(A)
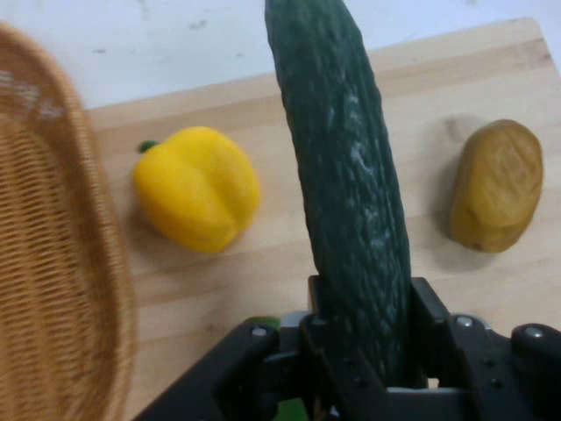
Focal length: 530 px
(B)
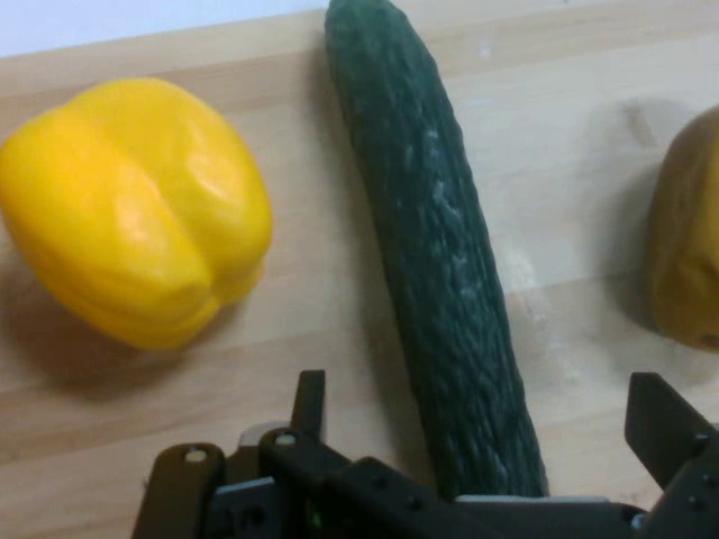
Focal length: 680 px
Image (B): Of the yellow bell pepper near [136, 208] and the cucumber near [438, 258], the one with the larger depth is the cucumber.
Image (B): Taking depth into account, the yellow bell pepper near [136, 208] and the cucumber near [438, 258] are 3.7 in apart.
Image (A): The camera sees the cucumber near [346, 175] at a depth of 6.0 in.
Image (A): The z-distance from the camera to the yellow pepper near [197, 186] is 12.8 in.
